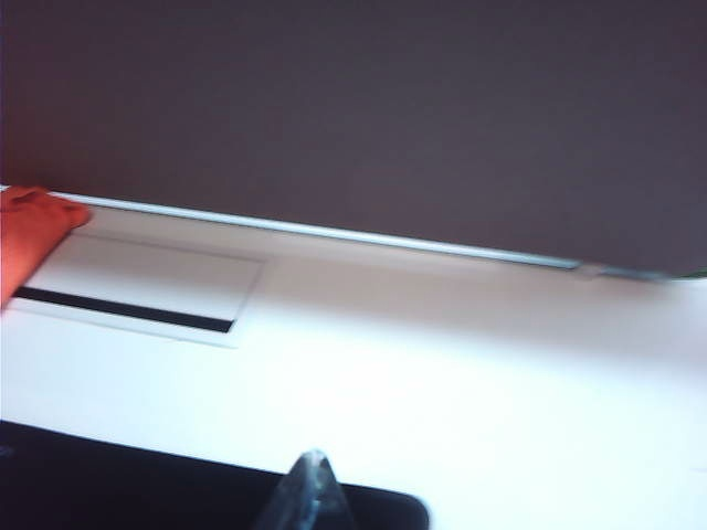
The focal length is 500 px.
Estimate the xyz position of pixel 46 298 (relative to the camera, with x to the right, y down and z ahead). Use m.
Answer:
(-0.303, 0.034, 0.489)

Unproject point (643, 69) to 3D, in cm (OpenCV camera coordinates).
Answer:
(19.9, -13.7, 35.5)

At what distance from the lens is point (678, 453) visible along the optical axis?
37.3 centimetres

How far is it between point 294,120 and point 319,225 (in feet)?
0.41

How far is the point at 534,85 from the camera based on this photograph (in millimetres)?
377

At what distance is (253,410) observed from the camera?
402 millimetres

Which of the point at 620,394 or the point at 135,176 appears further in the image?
the point at 135,176

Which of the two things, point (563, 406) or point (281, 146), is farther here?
point (281, 146)

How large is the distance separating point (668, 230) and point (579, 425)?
198 mm

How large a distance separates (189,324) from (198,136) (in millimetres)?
175

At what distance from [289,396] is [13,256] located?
321mm

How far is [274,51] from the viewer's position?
1.298 feet

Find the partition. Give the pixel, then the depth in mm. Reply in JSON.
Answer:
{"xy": [354, 110], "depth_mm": 420}

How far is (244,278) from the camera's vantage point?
0.50 meters

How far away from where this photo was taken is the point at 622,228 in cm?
45.8

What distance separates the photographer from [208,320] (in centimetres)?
46.7

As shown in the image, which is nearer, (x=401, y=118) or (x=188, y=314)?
(x=401, y=118)

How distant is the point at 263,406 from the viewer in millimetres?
404
